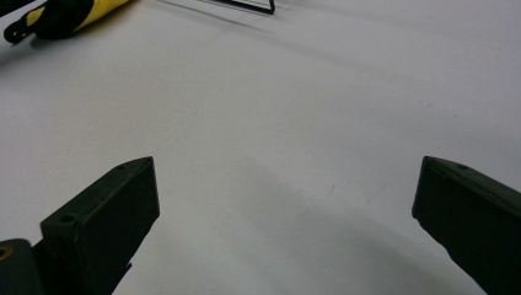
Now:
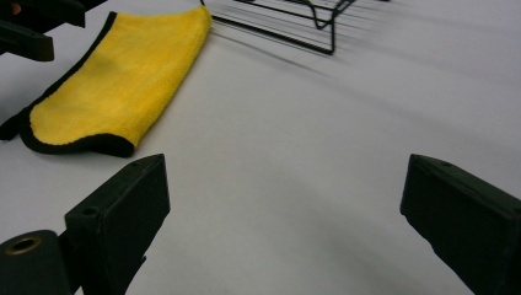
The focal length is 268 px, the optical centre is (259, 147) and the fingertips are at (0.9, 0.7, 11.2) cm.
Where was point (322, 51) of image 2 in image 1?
[261, 10]
